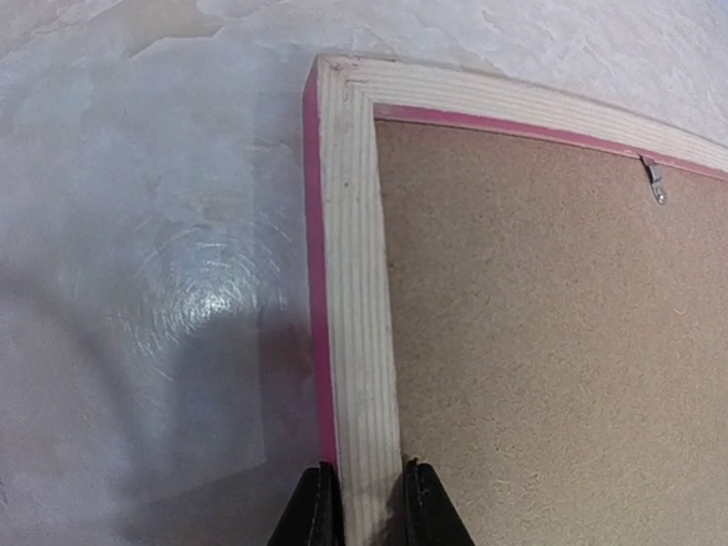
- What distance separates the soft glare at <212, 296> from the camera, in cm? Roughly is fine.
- ~10 cm
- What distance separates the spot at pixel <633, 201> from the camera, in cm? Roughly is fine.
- ~15 cm
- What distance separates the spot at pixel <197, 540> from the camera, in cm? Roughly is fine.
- ~9 cm
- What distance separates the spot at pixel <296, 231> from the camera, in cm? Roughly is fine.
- ~11 cm
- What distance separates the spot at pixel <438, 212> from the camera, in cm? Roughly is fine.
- ~12 cm
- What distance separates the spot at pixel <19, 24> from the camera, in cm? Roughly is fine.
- ~10 cm
